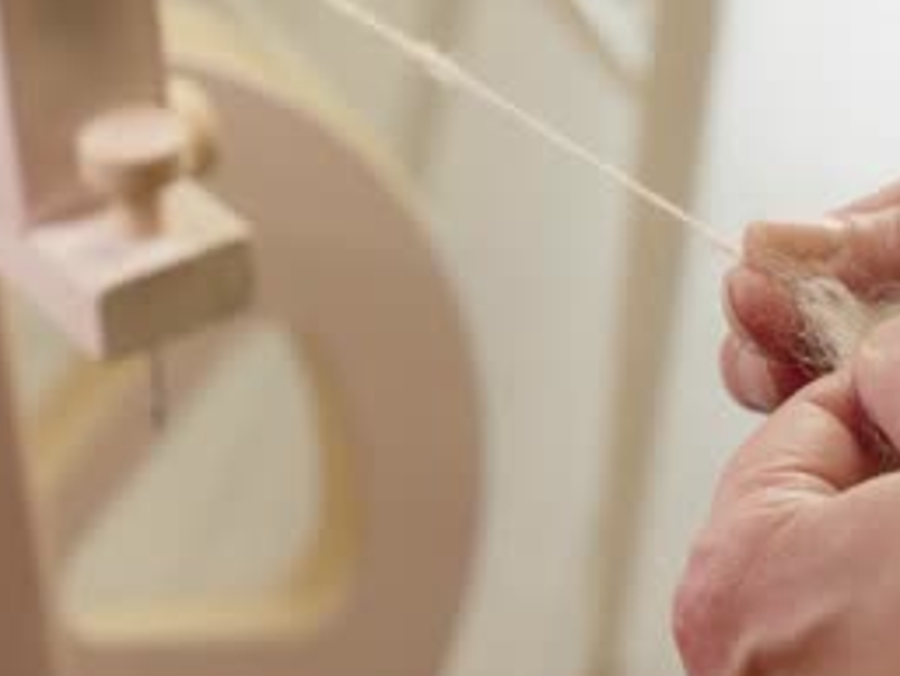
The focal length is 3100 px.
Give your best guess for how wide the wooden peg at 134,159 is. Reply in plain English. Just about 21 millimeters.
